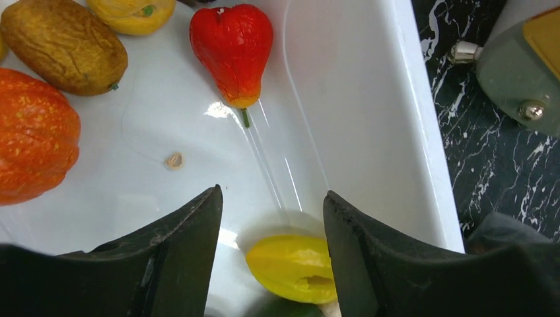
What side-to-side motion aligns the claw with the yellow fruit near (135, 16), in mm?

Left by 91 mm

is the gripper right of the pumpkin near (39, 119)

Yep

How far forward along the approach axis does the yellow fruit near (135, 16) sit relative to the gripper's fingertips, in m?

About 0.111 m

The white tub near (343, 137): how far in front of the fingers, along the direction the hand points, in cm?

About 5.5 cm

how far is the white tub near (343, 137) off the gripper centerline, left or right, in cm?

Right by 4.7 cm

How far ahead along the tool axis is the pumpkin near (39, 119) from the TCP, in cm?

About 3.7 cm

